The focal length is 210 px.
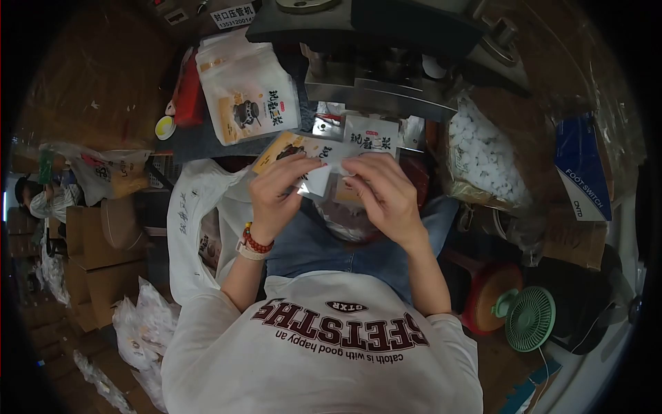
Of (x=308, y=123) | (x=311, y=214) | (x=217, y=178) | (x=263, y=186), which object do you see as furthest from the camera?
(x=311, y=214)

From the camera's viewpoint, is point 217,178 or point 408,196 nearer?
point 408,196

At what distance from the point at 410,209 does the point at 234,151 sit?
0.343 metres

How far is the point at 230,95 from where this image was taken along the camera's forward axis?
13.20 inches

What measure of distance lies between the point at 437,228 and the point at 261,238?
44.5 centimetres

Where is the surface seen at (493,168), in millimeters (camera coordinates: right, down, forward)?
(315, -86, 308)

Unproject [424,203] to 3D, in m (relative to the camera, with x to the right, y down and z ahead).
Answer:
(0.271, -0.030, 0.560)

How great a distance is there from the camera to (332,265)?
18.95 inches

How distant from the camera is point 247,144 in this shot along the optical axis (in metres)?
0.383

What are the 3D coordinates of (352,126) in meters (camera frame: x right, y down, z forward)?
(0.040, -0.148, 0.336)

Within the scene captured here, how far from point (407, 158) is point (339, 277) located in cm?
38.4

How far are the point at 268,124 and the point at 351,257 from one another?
35.8 centimetres

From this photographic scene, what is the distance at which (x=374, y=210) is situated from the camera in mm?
243

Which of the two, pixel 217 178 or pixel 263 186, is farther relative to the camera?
pixel 217 178

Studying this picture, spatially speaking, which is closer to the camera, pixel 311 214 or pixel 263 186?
pixel 263 186

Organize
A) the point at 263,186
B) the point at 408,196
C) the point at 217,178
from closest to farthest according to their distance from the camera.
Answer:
the point at 408,196, the point at 263,186, the point at 217,178

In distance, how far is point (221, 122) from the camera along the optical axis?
1.165 ft

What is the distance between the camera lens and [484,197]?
1.014 feet

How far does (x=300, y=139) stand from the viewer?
0.334m

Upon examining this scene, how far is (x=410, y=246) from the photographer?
254 millimetres

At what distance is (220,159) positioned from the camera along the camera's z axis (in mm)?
1135

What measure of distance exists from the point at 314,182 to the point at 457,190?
0.797 ft

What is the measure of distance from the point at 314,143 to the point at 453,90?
221mm
